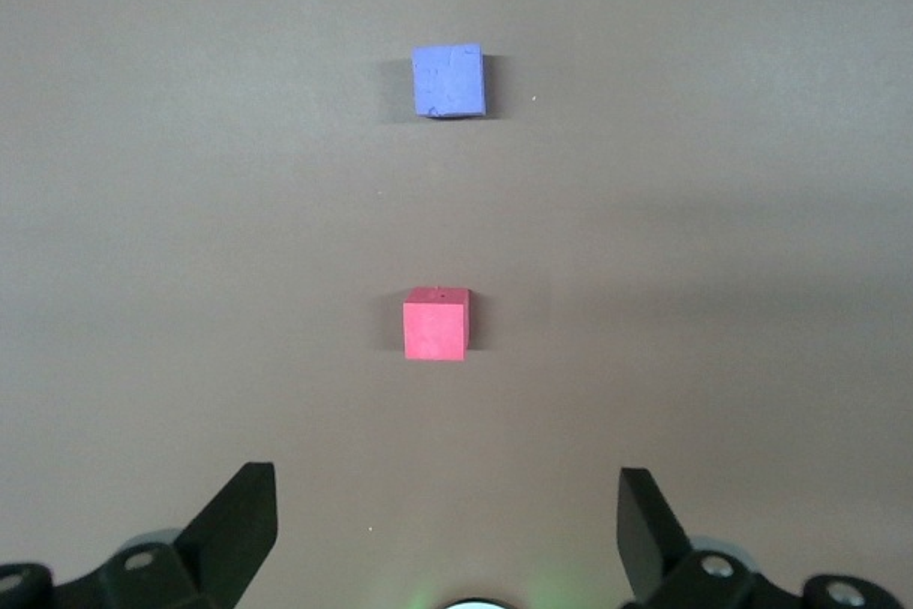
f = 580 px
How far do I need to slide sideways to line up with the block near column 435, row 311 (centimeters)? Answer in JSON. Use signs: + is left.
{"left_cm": 3.9}

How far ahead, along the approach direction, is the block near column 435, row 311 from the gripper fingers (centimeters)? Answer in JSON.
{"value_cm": 41.2}

